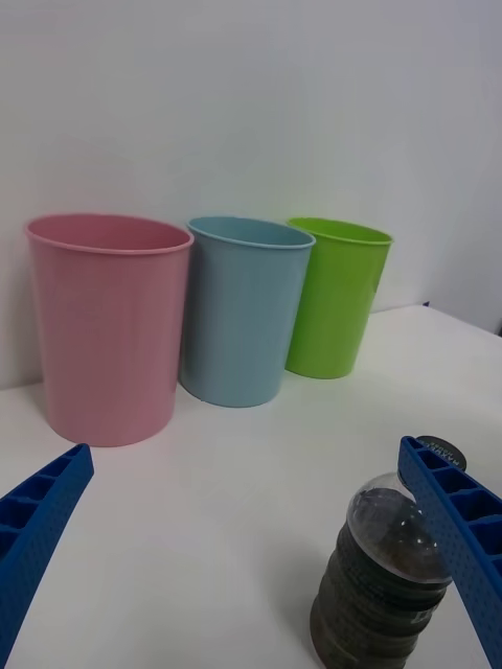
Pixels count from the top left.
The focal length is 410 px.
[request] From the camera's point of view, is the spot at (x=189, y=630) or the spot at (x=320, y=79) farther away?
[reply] The spot at (x=320, y=79)
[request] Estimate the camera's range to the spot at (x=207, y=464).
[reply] About 17.7 inches
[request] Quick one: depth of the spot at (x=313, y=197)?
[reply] About 26.6 inches
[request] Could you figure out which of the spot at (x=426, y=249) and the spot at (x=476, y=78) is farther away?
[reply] The spot at (x=426, y=249)
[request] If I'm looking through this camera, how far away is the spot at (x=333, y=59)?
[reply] About 22.9 inches
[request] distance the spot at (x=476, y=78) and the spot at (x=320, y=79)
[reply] About 15.9 inches
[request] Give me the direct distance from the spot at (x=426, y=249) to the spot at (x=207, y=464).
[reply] About 29.4 inches
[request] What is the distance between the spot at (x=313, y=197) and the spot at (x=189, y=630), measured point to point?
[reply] About 23.7 inches
